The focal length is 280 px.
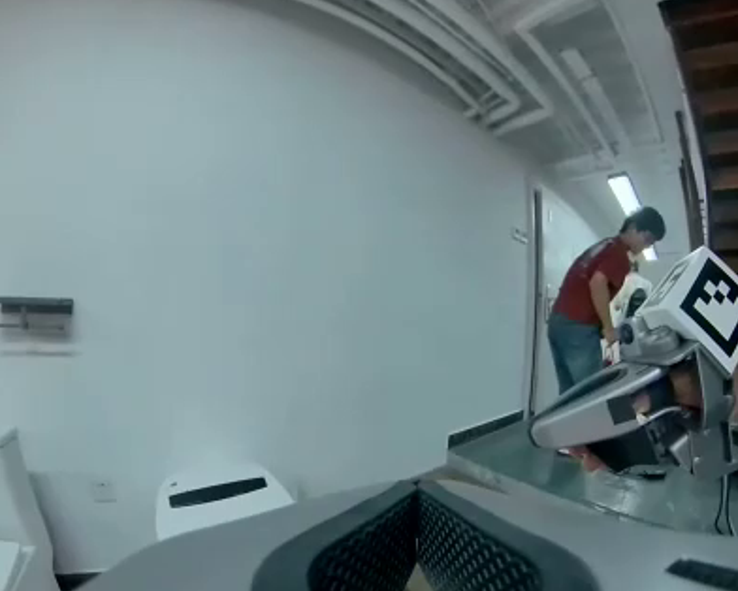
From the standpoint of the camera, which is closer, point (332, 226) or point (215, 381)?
point (215, 381)

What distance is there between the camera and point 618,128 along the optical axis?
5.173 ft

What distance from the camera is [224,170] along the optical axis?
1041 millimetres

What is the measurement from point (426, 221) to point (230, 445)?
1.400 meters

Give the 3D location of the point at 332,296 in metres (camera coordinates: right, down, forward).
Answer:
(-0.156, 0.003, 1.223)

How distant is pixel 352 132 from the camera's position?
1.340 m

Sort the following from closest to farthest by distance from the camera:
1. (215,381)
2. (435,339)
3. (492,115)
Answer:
(215,381) < (435,339) < (492,115)

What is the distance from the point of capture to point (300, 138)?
1.202 metres

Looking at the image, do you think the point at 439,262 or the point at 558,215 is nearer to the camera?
the point at 439,262

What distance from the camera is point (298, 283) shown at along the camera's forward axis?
1.155m

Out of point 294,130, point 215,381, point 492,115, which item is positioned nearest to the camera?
point 215,381

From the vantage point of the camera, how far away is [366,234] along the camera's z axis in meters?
1.333

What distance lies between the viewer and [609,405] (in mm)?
131

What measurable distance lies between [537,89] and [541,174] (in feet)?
3.528

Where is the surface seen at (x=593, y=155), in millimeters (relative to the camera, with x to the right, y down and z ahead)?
(1938, -1346, 1992)

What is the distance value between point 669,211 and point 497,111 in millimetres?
3148

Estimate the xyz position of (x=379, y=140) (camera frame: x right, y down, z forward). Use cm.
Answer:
(3.5, -80.6, 141.8)

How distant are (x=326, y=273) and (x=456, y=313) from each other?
809 mm

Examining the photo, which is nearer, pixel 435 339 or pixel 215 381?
pixel 215 381

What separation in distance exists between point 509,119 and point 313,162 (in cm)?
154.5

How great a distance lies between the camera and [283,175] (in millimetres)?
1157

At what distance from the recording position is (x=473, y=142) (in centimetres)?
183.2

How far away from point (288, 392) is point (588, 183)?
12.686ft
